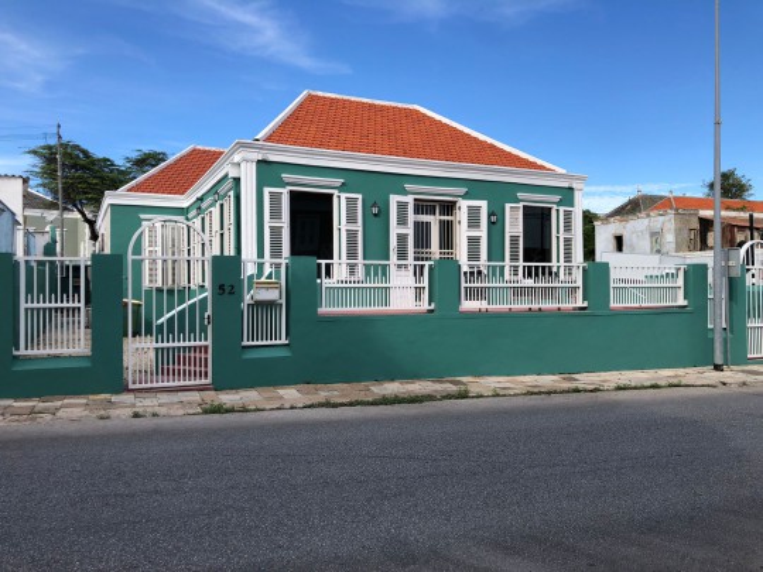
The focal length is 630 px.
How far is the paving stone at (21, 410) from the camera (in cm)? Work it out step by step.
Endpoints: (2, 409), (35, 408)
True size ≈ 38.6 cm
Size in the image = √((35 - 2)² + (409 - 408)²) = 33 px
Depth = focal length · true size / size in the image = 630 · 38.6 / 33 = 736.9 cm
